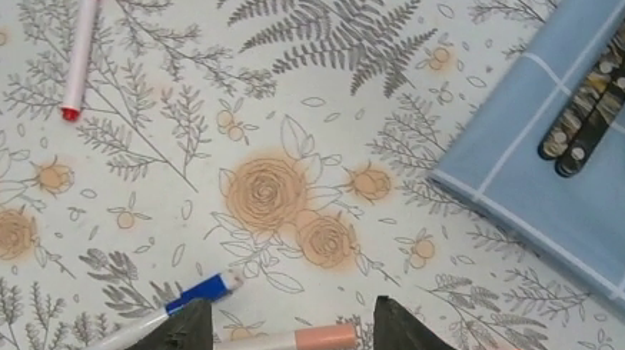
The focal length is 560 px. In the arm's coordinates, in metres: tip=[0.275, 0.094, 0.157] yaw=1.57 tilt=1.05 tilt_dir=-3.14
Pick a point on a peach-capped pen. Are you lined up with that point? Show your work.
Peach-capped pen: at (282, 345)
Spot straight below the gripper: (300, 326)
Error right in the image ≈ -0.009 m
Error up in the image ≈ -0.009 m
Image right, in the arm's axes = (cos(yaw), sin(yaw)) = (cos(1.57), sin(1.57)) = (0.001, 1.000)
Image up, in the arm's axes = (-sin(yaw), cos(yaw)) = (-1.000, 0.001)
Move = error right · image right + error up · image up = -0.009 · (0.001, 1.000) + (-0.009) · (-1.000, 0.001) = (0.009, -0.009) m
Goal = tip + move = (0.275, 0.094) + (0.009, -0.009) = (0.284, 0.085) m
Distance to move = √(0.009² + (-0.009)²) = 0.013 m
Lined up (within 0.02 m)? 0.013 < 0.02, so yes
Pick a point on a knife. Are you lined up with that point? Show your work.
Knife: at (597, 106)
Spot straight below the gripper: (300, 326)
Error right in the image ≈ 0.156 m
Error up in the image ≈ 0.114 m
Image right, in the arm's axes = (cos(yaw), sin(yaw)) = (cos(1.57), sin(1.57)) = (0.001, 1.000)
Image up, in the arm's axes = (-sin(yaw), cos(yaw)) = (-1.000, 0.001)
Move = error right · image right + error up · image up = 0.156 · (0.001, 1.000) + 0.114 · (-1.000, 0.001) = (-0.114, 0.156) m
Goal = tip + move = (0.275, 0.094) + (-0.114, 0.156) = (0.161, 0.250) m
Distance to move = √((-0.114)² + 0.156²) = 0.193 m
Lined up (within 0.02 m)? 0.193 ≥ 0.02, so no
